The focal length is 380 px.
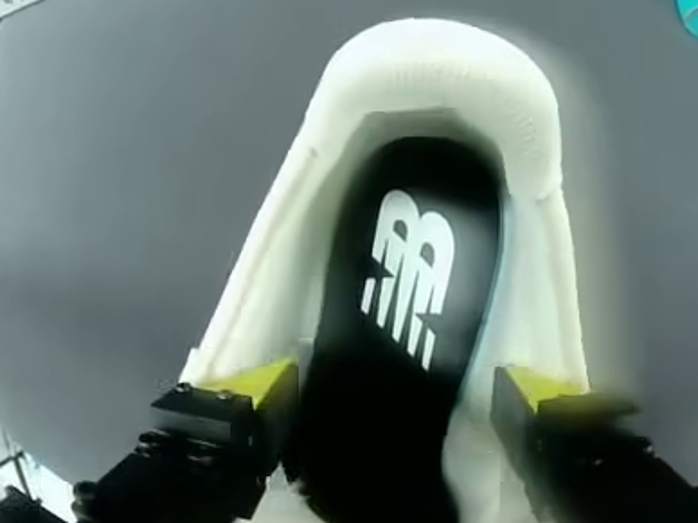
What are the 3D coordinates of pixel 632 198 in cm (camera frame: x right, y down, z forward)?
(14.5, -3.0, 15.4)

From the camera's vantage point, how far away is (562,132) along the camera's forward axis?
156mm

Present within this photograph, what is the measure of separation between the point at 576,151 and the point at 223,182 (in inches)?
6.84

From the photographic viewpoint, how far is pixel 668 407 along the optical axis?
15.7 cm

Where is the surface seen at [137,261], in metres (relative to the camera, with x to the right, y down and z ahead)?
(-0.115, 0.002, 0.184)

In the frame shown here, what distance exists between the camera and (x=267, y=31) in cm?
16.9

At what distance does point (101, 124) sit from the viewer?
183 mm

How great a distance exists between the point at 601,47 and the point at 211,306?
0.249 m

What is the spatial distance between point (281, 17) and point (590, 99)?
0.554ft

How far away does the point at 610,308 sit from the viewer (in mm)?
159

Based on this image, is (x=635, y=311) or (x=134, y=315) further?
(x=134, y=315)

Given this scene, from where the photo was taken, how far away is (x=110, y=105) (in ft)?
0.596

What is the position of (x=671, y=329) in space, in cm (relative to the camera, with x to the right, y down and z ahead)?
(17.9, 4.5, 15.5)

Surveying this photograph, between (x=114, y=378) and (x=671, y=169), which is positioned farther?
(x=114, y=378)

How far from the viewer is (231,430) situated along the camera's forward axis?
2.62 inches

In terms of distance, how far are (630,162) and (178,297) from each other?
0.802 ft

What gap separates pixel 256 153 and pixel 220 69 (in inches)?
2.11

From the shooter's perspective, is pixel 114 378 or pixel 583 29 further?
pixel 114 378

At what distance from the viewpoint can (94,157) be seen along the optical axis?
18.5 cm

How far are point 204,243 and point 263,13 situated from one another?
4.89 inches

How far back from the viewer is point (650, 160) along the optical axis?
15.1 centimetres
